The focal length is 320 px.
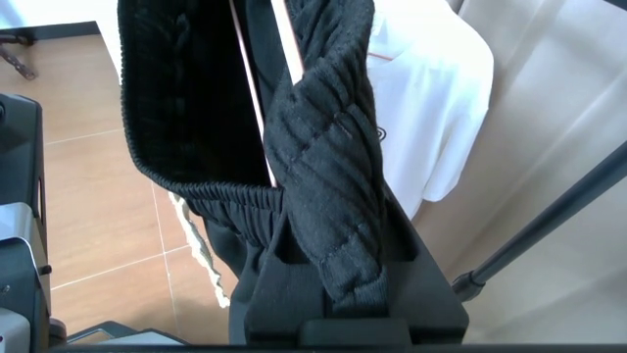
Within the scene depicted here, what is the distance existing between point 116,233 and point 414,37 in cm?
141.2

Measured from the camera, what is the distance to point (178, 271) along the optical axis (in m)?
1.297

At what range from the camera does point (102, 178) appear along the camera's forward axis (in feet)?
5.013

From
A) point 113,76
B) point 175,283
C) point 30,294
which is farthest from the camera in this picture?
point 113,76

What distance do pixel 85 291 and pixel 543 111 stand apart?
1.540 meters

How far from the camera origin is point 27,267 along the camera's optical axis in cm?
36.1

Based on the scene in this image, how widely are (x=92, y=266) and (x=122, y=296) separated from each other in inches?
7.81

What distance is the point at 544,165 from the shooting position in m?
0.544

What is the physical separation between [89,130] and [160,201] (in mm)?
652

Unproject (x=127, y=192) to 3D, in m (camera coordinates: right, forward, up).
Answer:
(-0.881, 1.498, -0.076)

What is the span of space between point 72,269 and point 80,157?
61.9cm

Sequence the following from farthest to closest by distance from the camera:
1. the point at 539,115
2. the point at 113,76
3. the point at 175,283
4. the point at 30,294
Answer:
the point at 113,76 → the point at 175,283 → the point at 539,115 → the point at 30,294

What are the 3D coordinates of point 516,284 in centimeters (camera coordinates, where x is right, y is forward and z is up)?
(46.8, 70.8, -24.6)

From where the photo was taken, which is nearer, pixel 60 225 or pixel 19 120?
pixel 19 120

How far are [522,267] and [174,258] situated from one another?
48.62 inches

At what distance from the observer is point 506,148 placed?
0.614 metres

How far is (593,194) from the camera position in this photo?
27.8 cm

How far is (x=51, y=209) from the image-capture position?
1388 mm

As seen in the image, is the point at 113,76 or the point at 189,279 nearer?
the point at 189,279

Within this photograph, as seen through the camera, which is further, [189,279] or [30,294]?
[189,279]

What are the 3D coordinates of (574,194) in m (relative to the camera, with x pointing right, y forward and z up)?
(0.245, 0.289, -0.017)

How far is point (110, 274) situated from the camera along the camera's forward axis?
49.46 inches

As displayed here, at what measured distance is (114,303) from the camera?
118.8 cm
